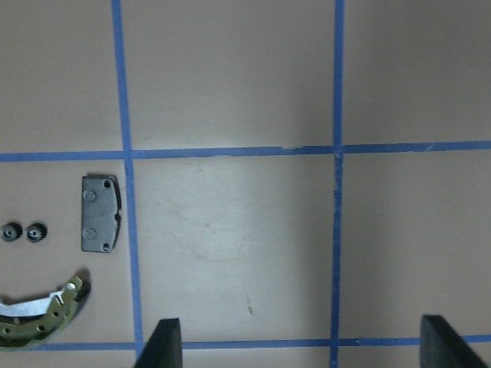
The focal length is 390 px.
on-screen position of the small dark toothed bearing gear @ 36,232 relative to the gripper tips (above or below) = Above.
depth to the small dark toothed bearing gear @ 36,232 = 45.6cm.
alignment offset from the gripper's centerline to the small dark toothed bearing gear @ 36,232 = 28.3cm to the left, 3.3cm down.
